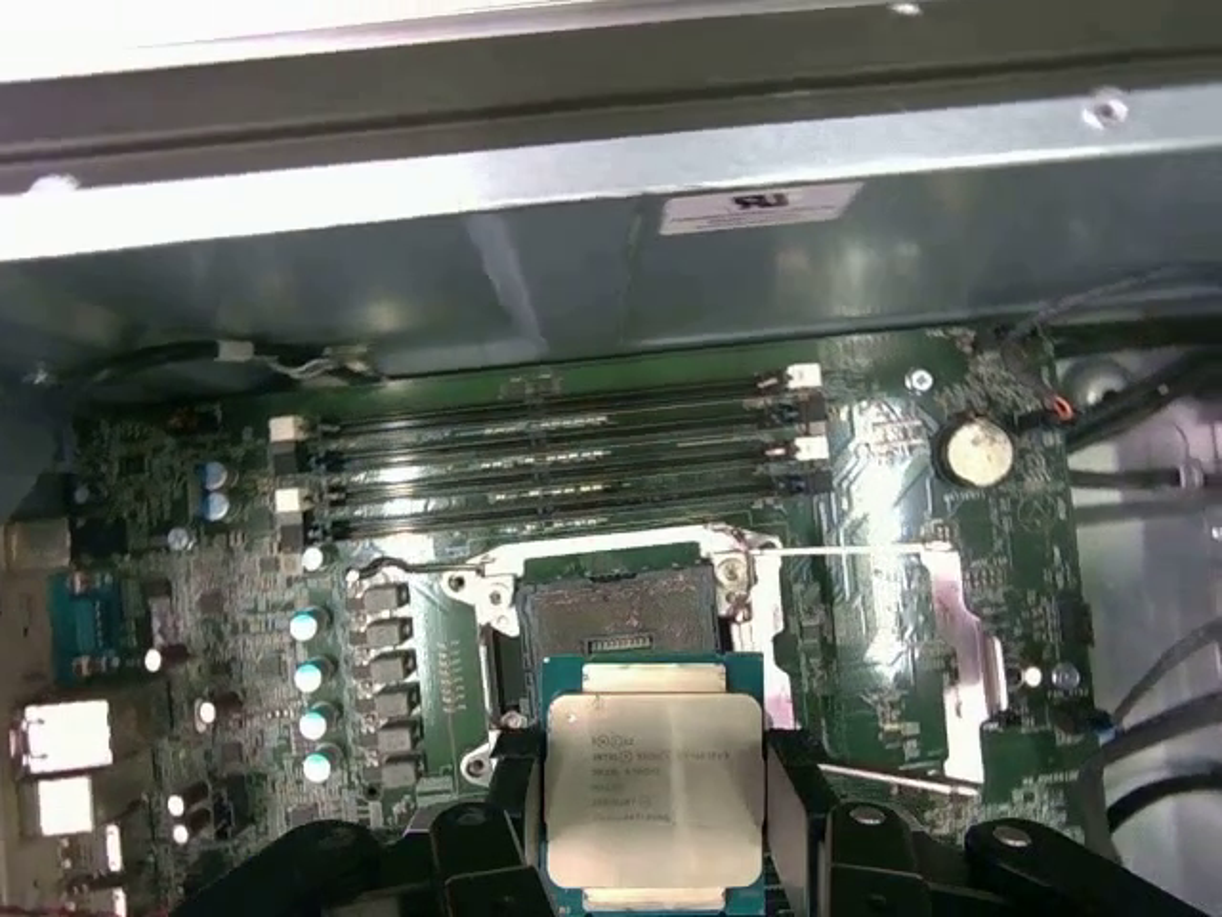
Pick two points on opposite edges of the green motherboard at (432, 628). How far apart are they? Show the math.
True size: about 30.7 cm
Edges: (55, 662), (1077, 572)
Size in pixels = sqrt((1077 - 55)^2 + (662 - 572)^2) = 1026 px
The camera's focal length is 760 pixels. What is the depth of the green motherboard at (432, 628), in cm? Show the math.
Distance from the camera = focal length * true size / size in pixels = 760 * 30.7 / 1026 = 22.7 cm
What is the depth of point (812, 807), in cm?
11.3
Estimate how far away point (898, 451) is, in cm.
23.2
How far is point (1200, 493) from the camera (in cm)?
24.6
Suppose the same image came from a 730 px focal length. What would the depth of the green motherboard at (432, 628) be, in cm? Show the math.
Distance from the camera = focal length * true size / size in pixels = 730 * 30.7 / 1026 = 21.8 cm
